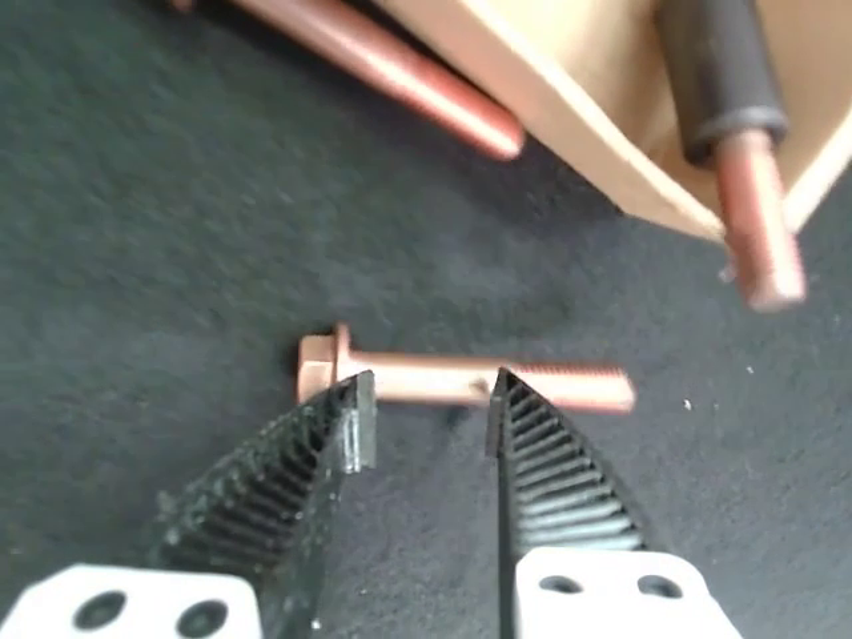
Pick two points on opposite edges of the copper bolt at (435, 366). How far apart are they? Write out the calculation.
True size ≈ 7.9 cm
Edge pixels: (299, 361), (626, 374)
Apparent size = √((626 − 299)² + (374 − 361)²) = 327 px
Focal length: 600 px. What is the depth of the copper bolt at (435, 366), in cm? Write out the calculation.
Distance from the camera = focal length × true size ÷ apparent size = 600 × 7.9 ÷ 327 = 14.5 cm
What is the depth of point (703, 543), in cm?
16.6
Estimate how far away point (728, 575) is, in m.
0.171
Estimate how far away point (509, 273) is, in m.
0.137
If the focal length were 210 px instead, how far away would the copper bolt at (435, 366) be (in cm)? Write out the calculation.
Distance from the camera = focal length × true size ÷ apparent size = 210 × 7.9 ÷ 327 = 5.1 cm
